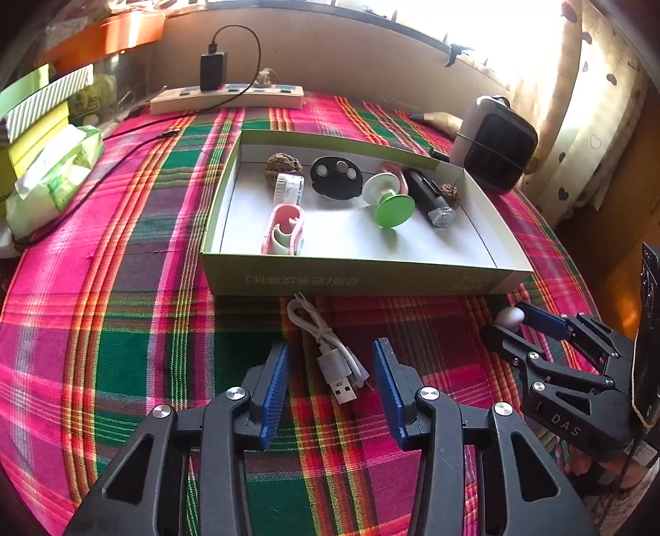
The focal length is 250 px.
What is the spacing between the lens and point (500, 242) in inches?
8.01

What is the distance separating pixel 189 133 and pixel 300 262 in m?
0.26

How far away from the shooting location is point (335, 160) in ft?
0.65

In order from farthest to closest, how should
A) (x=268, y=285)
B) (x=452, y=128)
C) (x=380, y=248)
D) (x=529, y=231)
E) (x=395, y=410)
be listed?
(x=452, y=128), (x=529, y=231), (x=380, y=248), (x=268, y=285), (x=395, y=410)

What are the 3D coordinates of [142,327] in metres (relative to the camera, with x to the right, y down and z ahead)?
(-0.105, 0.026, 0.114)

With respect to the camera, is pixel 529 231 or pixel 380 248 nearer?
pixel 380 248

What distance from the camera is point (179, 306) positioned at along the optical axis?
0.13 m

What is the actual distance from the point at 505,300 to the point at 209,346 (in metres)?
0.23

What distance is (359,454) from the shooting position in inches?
4.09

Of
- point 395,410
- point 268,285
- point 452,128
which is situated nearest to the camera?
point 395,410

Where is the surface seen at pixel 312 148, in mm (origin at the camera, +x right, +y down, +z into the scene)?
(-16, -121, 211)

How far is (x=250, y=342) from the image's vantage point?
12.6cm

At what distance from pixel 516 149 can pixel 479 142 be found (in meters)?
0.06

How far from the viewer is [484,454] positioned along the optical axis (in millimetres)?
57

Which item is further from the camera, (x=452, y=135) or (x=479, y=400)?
(x=452, y=135)

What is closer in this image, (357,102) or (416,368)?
(416,368)

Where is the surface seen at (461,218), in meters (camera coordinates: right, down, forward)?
(0.140, -0.066, 0.240)

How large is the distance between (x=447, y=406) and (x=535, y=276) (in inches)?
10.28

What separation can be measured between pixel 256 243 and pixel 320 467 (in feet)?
0.45

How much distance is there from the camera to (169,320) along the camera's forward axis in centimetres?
12.1

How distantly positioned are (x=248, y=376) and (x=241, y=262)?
5.1 cm

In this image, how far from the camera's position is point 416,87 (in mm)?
467

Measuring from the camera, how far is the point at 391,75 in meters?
0.44
